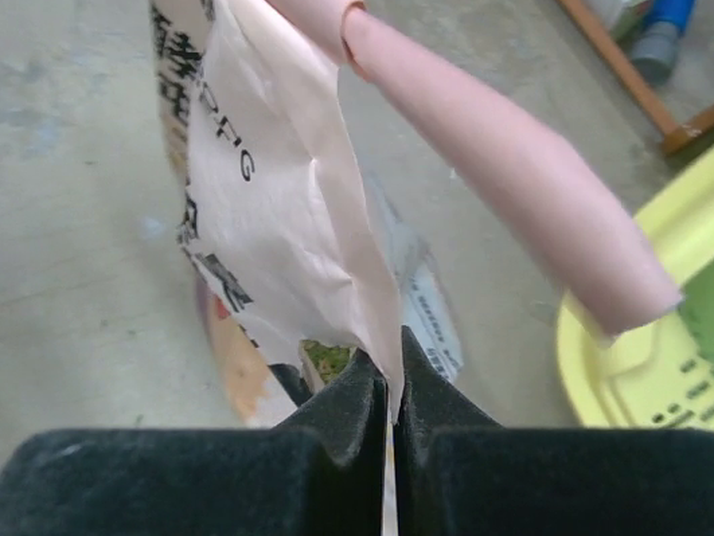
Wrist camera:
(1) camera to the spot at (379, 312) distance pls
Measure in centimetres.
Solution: 10.9
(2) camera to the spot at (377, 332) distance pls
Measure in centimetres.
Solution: 11.2
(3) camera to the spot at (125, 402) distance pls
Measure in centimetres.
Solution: 35.3
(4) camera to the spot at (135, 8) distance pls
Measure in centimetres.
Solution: 41.2
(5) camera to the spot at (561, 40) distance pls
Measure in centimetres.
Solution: 38.2
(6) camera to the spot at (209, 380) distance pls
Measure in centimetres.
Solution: 35.2
